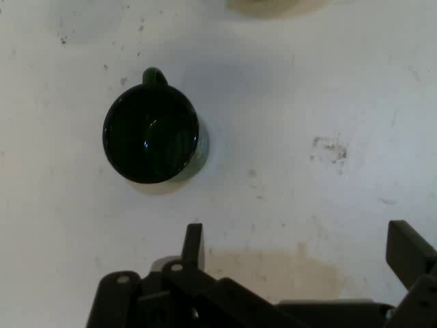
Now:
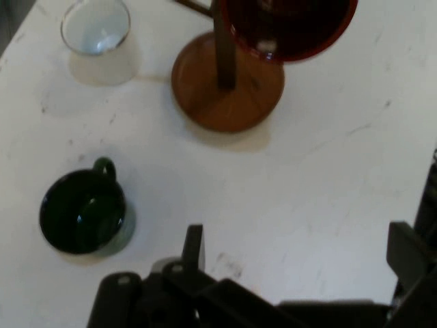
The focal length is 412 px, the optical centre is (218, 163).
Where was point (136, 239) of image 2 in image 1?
[214, 149]
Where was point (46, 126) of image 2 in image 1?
[73, 56]
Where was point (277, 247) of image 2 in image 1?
[382, 112]
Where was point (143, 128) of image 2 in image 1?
[180, 23]
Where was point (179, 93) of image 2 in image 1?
out of view
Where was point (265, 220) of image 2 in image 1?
[358, 85]
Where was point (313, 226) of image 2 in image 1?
[421, 74]
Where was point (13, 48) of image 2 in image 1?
out of view
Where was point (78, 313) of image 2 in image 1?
[179, 242]
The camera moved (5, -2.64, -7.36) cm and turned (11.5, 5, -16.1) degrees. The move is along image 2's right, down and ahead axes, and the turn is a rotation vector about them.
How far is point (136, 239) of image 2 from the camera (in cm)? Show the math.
Match in image 1: (214, 149)
Lens distortion: small
With the camera's turn undone = (214, 149) rotated by (-11.5, -5, 16.1) degrees = (170, 226)
Shift in x = 170 - 136 = 34 px
Pixels from centre = 170 - 218 = -48 px
Depth = (focal length * move right - pixels from centre * move ahead) / shift = (412 * 5 - (-48) * (-7.36)) / 34 = (2060 - 353.28) / 34 = 1706.72 / 34 = 50.2 cm
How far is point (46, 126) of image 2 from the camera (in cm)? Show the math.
Match in image 1: (73, 56)
Lens distortion: small
With the camera's turn undone = (73, 56) rotated by (-11.5, -5, 16.1) degrees = (63, 98)
Shift in y = 98 - 126 = -28 px
Pixels from centre = 98 - 163 = -65 px
Depth = (focal length * move down - pixels from centre * move ahead) / shift = (412 * (-2.64) - (-65) * (-7.36)) / (-28) = (-1087.68 - 478.4) / (-28) = -1566.08 / (-28) = 55.9 cm
